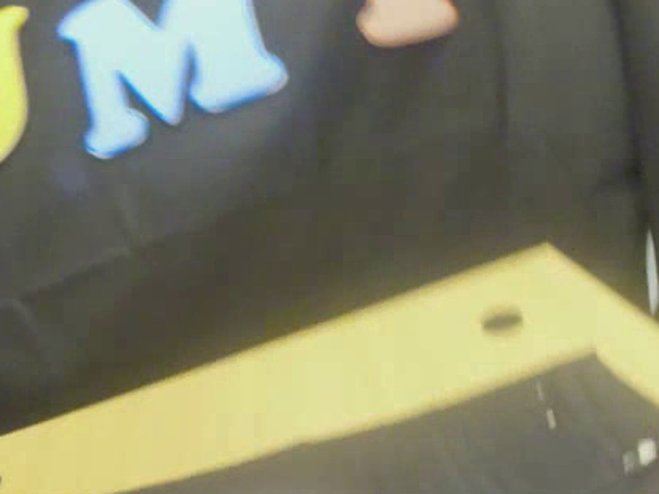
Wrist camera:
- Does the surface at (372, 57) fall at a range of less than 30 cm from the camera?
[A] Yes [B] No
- [B] No
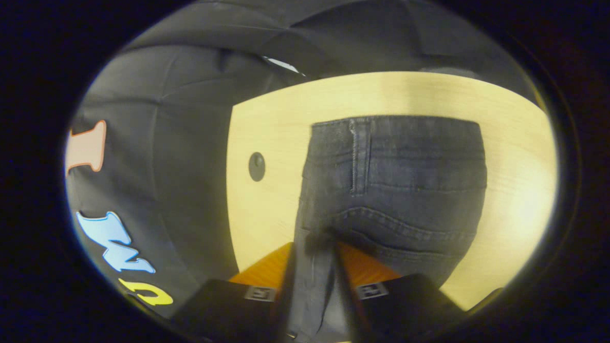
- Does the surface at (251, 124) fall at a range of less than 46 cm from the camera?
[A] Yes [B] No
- [A] Yes
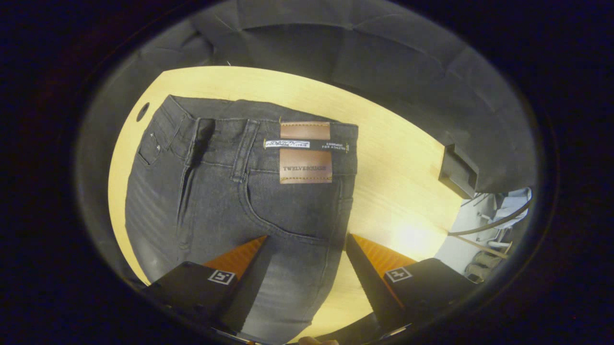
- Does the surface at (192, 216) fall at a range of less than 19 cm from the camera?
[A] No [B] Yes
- [B] Yes
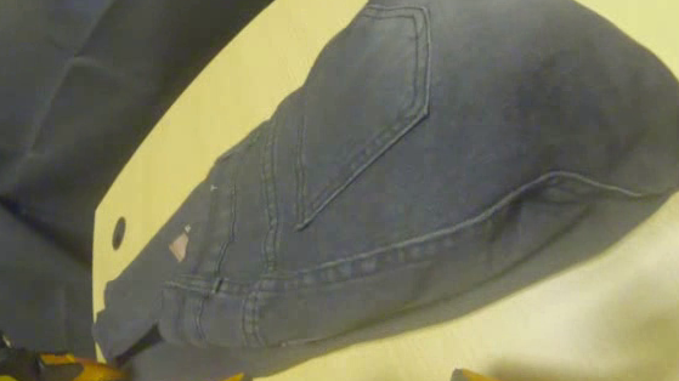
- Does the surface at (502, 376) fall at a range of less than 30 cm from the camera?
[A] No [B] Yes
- [B] Yes
